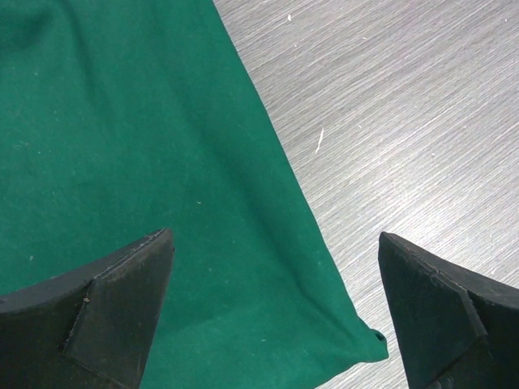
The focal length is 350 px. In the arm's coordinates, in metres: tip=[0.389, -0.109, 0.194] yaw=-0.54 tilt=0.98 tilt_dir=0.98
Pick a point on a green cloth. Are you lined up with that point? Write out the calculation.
Green cloth: at (99, 162)
Where the gripper would land if it went straight down: (265, 236)
Offset right in the image ≈ -0.122 m
Offset up in the image ≈ 0.054 m
Image right, in the arm's axes = (cos(yaw), sin(yaw)) = (cos(-0.54), sin(-0.54)) = (0.858, -0.514)
Image up, in the arm's axes = (-sin(yaw), cos(yaw)) = (0.514, 0.858)
Move = offset right × image right + offset up × image up = -0.122 × (0.858, -0.514) + 0.054 × (0.514, 0.858) = (-0.077, 0.109) m
Target = tip + move = (0.389, -0.109) + (-0.077, 0.109) = (0.312, 0.000) m
Length of the move = √((-0.077)² + 0.109²) = 0.133 m
Lined up (within 0.02 m)? 0.133 ≥ 0.02, so no
